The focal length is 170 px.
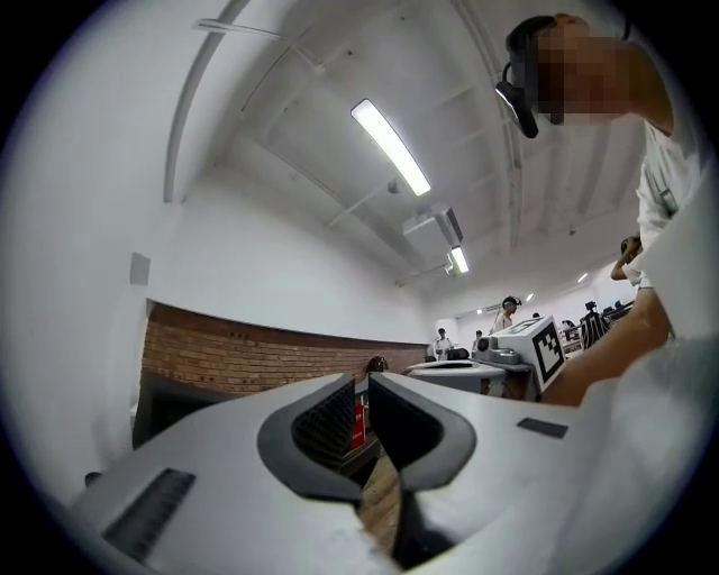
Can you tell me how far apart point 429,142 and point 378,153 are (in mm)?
754

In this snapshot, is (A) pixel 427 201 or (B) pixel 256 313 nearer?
(B) pixel 256 313

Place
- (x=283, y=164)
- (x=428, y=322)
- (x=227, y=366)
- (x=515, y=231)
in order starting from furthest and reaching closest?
1. (x=428, y=322)
2. (x=515, y=231)
3. (x=283, y=164)
4. (x=227, y=366)

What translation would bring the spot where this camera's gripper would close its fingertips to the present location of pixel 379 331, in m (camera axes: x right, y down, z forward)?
(0.306, 0.753, 2.932)

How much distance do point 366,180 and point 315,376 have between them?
9.169 ft

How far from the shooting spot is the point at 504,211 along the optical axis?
2774 millimetres

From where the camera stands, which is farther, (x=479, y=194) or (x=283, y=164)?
(x=479, y=194)

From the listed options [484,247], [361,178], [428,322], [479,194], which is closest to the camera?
[361,178]

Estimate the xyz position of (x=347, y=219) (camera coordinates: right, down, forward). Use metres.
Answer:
(-0.243, -1.161, 2.732)

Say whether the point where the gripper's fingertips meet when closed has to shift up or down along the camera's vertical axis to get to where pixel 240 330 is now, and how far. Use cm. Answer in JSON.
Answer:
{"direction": "down", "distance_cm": 36.5}

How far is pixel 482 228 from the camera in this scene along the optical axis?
3406 mm

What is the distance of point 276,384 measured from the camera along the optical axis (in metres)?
1.52

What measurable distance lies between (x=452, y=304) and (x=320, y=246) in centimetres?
428.0

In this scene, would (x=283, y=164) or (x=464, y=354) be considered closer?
(x=283, y=164)

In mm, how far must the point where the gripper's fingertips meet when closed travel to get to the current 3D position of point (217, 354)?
1779

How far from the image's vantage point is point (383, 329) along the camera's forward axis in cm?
316.7

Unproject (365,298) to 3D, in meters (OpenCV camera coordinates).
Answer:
(0.064, 0.181, 3.015)

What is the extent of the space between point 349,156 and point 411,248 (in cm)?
245.2

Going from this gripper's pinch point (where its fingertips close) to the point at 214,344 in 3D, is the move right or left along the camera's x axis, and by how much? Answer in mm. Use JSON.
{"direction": "left", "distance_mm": 1338}

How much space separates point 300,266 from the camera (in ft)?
6.89

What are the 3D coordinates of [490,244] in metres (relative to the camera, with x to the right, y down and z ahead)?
(3.509, -1.205, 3.912)

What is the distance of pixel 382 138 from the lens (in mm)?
1348

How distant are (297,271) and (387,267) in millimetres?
2433

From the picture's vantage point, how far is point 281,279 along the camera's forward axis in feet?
6.04

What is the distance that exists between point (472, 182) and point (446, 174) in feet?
1.86

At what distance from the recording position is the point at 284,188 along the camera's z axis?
2049 mm

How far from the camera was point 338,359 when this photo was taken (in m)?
2.27
